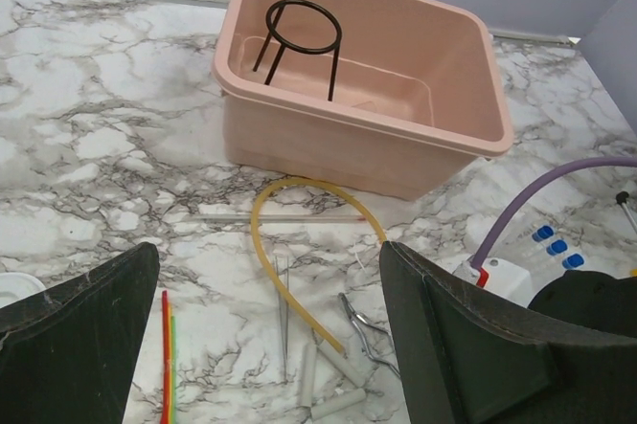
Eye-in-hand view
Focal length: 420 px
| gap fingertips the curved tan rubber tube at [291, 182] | 335 millimetres |
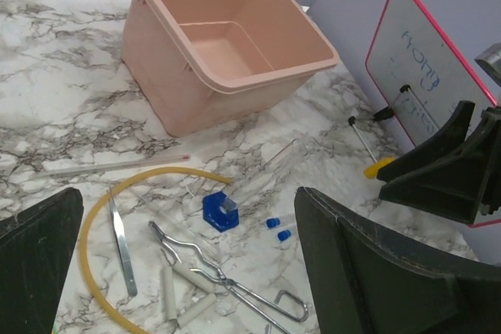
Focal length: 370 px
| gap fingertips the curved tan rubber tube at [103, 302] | 265 millimetres |
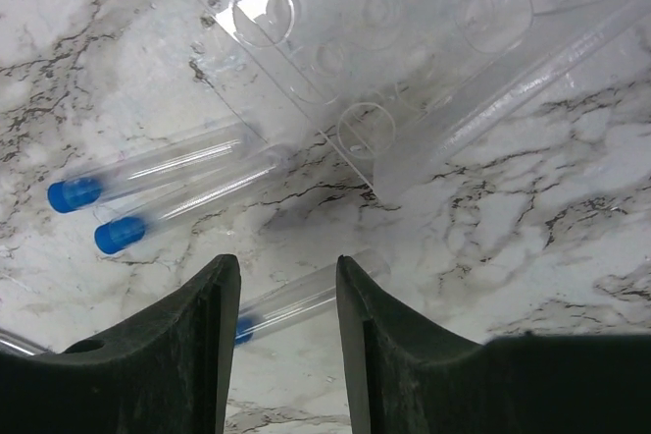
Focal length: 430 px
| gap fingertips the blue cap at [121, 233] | 68 millimetres |
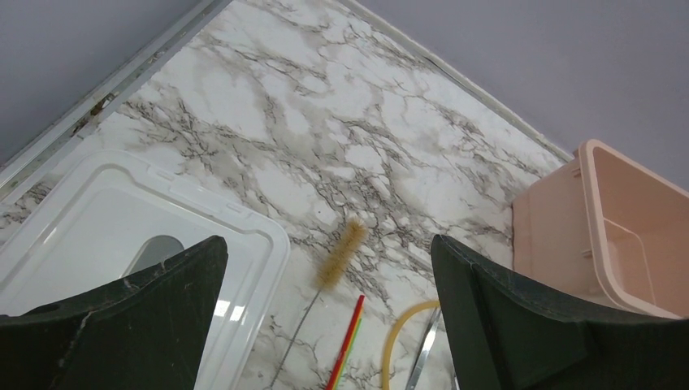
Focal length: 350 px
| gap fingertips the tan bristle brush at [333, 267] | 240 millimetres |
